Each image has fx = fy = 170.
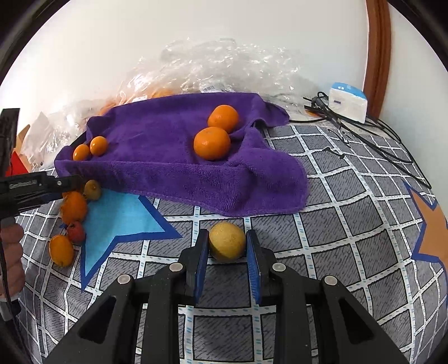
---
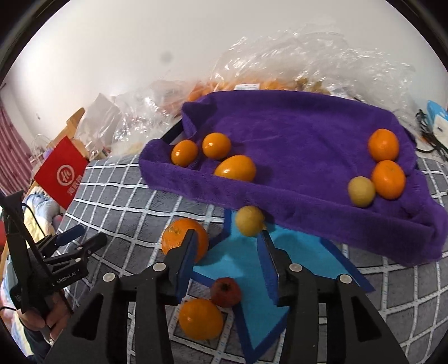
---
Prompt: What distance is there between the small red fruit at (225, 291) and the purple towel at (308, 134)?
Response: Roughly 20.5 centimetres.

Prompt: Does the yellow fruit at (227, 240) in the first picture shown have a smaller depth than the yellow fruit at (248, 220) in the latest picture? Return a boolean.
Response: True

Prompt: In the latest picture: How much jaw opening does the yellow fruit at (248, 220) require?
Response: Roughly 2.3 centimetres.

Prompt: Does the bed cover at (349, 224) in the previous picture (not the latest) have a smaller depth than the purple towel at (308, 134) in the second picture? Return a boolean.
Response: True

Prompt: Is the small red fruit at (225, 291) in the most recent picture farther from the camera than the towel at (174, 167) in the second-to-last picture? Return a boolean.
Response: False

